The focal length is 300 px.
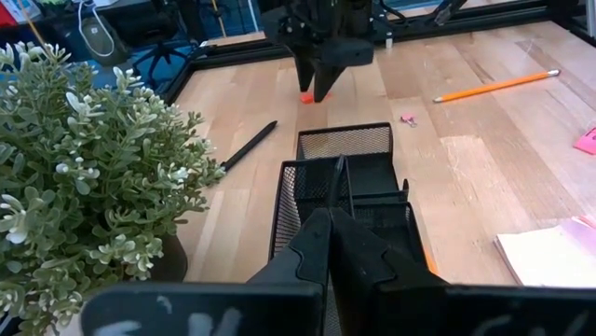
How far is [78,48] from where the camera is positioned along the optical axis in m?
2.50

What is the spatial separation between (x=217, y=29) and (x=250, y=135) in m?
2.72

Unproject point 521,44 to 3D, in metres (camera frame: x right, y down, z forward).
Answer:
(0.387, -0.223, 0.522)

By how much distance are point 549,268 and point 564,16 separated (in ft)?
1.87

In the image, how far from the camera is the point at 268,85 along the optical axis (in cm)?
56.7

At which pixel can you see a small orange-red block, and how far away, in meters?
(306, 96), 0.513 meters

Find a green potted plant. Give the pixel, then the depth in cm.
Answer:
[85,177], 15.9 cm

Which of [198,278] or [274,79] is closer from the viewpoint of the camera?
[198,278]

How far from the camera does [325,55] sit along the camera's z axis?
388 millimetres

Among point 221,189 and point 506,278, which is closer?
point 506,278

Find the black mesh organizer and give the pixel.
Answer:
(340, 190)

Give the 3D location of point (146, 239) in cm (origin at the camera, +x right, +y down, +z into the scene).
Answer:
(-8.9, 3.9, 17.2)

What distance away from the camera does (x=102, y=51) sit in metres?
2.50

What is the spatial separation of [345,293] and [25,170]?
0.593 ft

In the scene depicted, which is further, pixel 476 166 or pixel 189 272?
pixel 476 166

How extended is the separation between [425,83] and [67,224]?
1.594 feet

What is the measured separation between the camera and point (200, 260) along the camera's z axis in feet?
1.01

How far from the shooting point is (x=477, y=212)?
0.968 ft

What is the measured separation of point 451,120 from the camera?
40.4 centimetres

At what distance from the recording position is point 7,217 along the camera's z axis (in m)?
0.13
